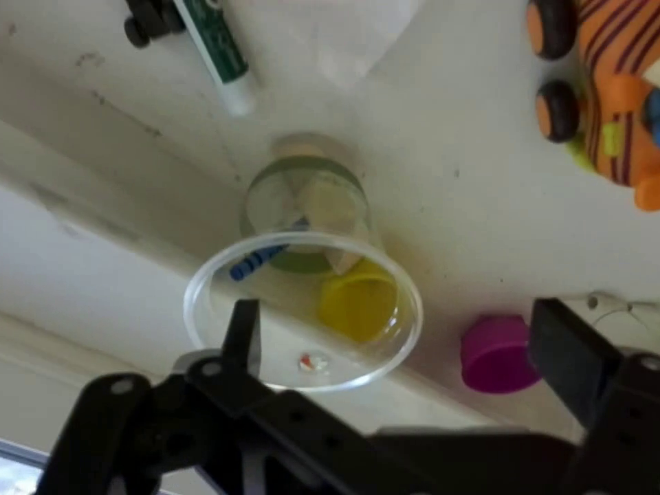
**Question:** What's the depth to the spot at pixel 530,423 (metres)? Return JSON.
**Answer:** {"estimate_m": 0.418}

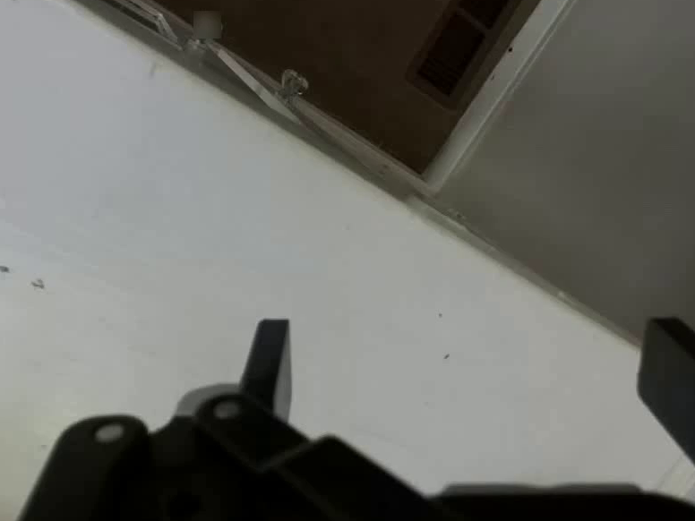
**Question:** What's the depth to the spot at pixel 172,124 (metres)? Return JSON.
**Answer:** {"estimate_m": 0.178}

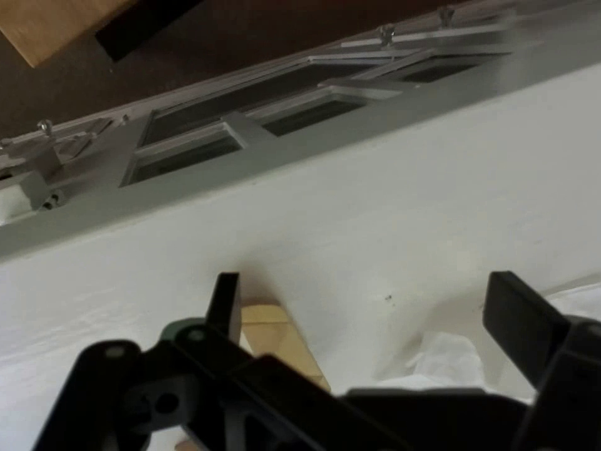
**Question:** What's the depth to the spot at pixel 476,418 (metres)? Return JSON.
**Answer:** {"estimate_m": 0.091}

